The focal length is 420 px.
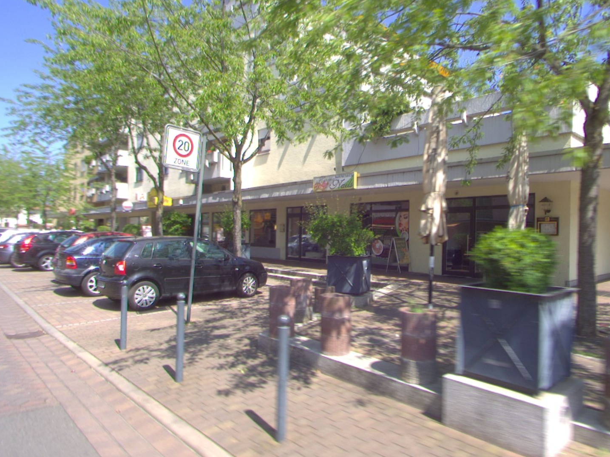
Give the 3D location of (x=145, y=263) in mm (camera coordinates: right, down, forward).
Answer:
(-3254, 684, 8826)

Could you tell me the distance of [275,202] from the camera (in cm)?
2052

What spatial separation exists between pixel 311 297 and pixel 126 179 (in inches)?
1636

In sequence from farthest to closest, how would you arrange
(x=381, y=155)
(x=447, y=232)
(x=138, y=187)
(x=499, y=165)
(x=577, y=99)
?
(x=138, y=187), (x=381, y=155), (x=499, y=165), (x=447, y=232), (x=577, y=99)

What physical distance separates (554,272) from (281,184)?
45.4ft

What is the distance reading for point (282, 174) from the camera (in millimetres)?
20073

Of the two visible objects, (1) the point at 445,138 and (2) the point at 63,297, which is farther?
(2) the point at 63,297

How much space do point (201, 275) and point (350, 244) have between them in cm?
360

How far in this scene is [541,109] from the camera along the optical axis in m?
3.13

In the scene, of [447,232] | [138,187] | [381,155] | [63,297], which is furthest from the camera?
[138,187]

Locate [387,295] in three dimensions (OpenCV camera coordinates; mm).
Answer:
(1769, 1368, 8736)

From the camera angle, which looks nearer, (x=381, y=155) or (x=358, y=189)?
(x=358, y=189)

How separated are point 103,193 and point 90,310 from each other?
3618cm

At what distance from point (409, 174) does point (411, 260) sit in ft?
11.6

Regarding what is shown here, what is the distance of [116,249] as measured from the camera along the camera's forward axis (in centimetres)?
919

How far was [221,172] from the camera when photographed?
70.5ft

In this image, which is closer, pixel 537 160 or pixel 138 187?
pixel 537 160

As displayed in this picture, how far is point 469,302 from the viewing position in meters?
8.02

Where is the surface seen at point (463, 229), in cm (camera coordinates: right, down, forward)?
(581, 4, 1487)

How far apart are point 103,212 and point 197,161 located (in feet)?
125

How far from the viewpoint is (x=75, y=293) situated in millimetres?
10888

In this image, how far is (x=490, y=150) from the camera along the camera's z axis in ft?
39.1

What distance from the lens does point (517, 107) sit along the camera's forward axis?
349 cm
